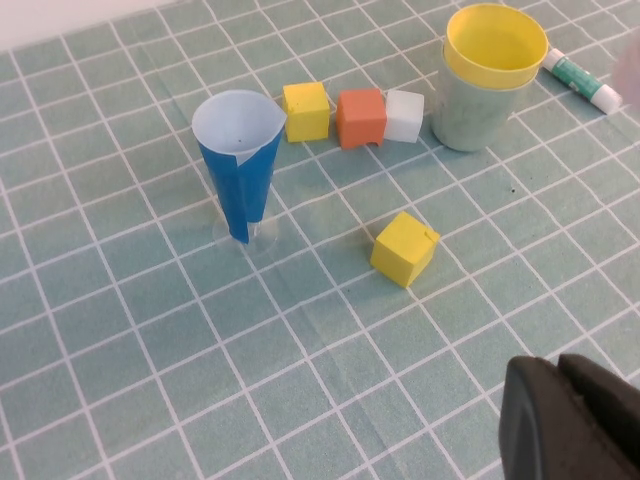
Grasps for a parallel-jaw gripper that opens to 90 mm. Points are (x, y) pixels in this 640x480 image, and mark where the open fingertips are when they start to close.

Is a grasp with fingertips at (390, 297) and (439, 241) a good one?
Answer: Yes

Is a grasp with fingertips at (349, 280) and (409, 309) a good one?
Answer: No

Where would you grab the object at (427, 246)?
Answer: [[372, 237], [432, 280]]

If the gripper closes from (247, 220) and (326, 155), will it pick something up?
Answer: No

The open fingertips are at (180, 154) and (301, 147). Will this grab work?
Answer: Yes

